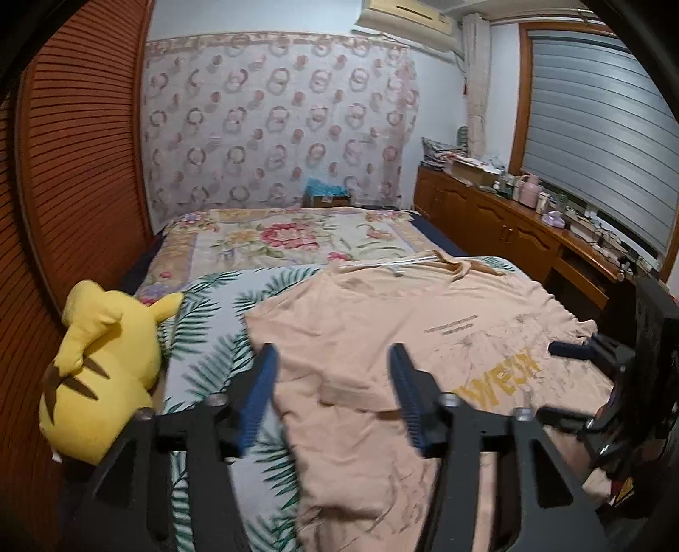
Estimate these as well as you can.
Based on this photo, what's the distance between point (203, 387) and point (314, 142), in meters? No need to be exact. 2.01
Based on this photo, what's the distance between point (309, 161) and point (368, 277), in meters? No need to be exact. 1.79
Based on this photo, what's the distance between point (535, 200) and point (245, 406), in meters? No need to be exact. 1.99
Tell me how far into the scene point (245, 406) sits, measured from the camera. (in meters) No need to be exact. 0.07
